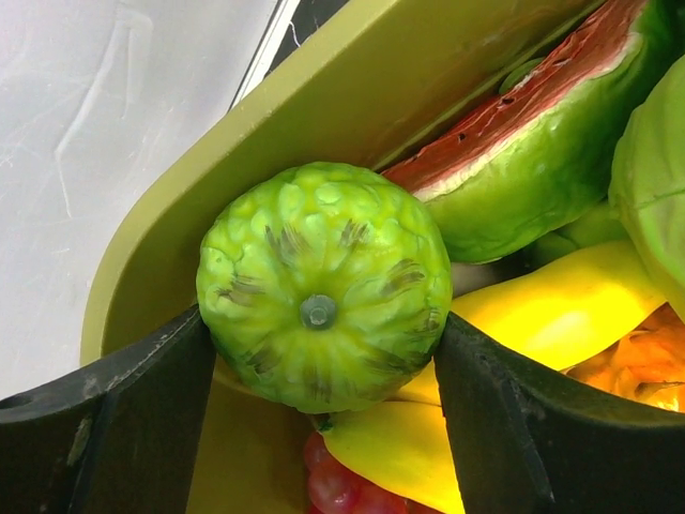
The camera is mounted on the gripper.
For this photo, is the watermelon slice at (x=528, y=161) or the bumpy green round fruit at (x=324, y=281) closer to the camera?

the bumpy green round fruit

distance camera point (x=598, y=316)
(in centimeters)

14.5 cm

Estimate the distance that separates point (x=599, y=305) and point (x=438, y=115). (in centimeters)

9.6 cm

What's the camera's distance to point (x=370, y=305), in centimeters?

11.6 cm

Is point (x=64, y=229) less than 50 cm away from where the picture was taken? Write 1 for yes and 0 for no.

1

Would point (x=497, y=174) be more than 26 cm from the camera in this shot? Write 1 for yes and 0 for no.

0

